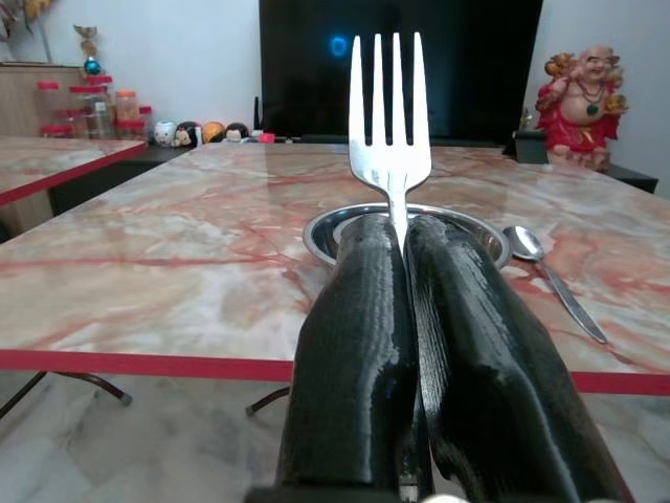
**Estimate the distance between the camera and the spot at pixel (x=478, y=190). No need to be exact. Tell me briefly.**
The spot at pixel (x=478, y=190) sits about 27 inches away.

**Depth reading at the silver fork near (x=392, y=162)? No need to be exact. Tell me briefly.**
The camera is 5 inches from the silver fork near (x=392, y=162).

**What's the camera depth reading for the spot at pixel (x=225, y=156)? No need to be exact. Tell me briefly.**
37 inches or so.

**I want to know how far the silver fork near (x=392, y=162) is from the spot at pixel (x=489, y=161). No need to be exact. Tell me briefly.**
I get 34 inches.

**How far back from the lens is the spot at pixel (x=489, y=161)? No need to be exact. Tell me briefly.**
Maybe 36 inches.

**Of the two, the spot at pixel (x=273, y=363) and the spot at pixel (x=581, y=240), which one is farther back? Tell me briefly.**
Probably the spot at pixel (x=581, y=240).

